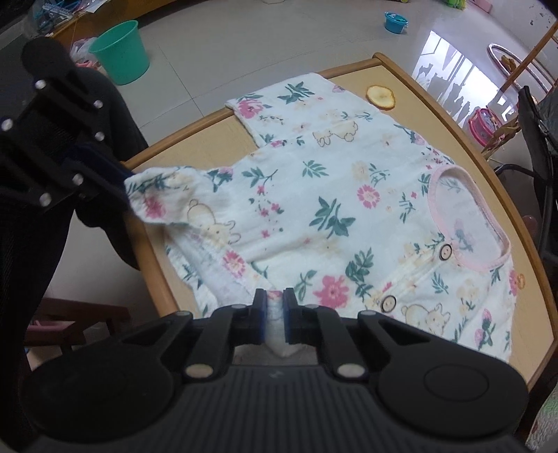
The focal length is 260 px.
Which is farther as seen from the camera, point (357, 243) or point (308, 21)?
point (308, 21)

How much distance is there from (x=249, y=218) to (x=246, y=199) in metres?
0.016

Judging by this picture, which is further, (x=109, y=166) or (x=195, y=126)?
(x=195, y=126)

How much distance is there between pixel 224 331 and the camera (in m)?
0.080

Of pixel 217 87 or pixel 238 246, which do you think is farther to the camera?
pixel 217 87

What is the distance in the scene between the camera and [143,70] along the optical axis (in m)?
0.941

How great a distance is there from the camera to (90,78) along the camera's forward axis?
0.144m

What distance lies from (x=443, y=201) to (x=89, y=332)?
939mm

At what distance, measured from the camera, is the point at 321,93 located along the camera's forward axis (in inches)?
10.30

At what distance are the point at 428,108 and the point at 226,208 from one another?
283 mm

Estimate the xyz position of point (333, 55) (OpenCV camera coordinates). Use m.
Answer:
(0.268, -0.801, 0.945)

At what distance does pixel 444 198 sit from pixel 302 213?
0.155 metres

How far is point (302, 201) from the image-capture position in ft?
0.705

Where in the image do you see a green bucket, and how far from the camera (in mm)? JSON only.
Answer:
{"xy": [120, 51], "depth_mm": 752}

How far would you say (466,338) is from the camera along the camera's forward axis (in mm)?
182

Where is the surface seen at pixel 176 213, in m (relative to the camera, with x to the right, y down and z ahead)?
(-0.076, -0.016, 0.193)

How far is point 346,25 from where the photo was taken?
1.042m

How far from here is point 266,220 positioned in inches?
8.22
